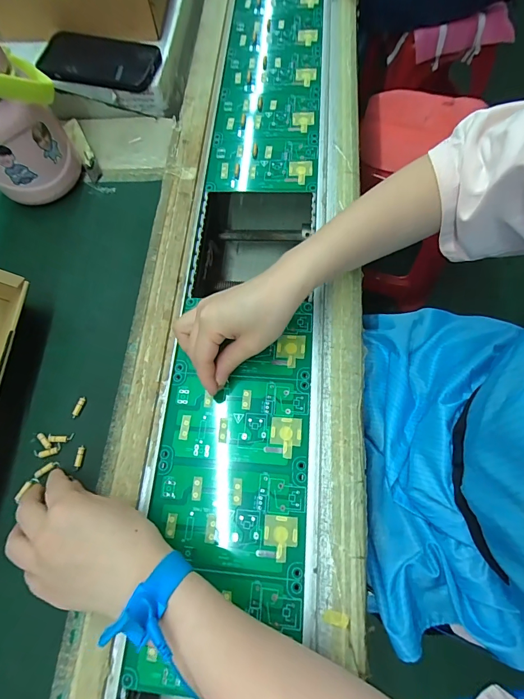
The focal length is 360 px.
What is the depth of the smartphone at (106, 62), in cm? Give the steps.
Edge pixels: (42, 53), (157, 71)
Real size parallel to the image plane ≈ 14.9 cm
Size in the image = √((157 − 42)² + (71 − 53)²) = 116 px
Depth = focal length × real size / size in the image = 360 × 14.9 / 116 = 46.2 cm
